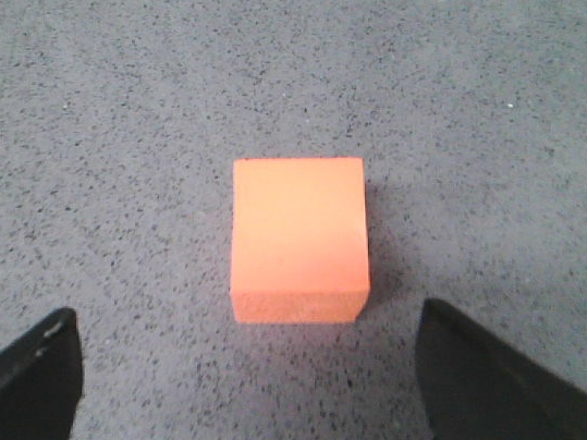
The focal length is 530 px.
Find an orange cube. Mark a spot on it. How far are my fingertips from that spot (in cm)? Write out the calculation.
Where the fingertips would meet: at (260, 344), depth ≈ 11.7 cm
Orange cube: at (300, 254), depth ≈ 22.7 cm
Ahead = object depth - fingertip depth = 22.7 - 11.7 = 11.0 cm
Right of the fingertips ≈ 2.0 cm
Down from the fingertips ≈ -0.8 cm
Straight-line distance = √(ahead² + right² + down²) = √(11.0² + 2.0² + (-0.8)²) = 11.2 cm
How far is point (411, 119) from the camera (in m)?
0.326
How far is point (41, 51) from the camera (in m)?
0.359
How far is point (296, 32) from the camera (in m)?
0.359
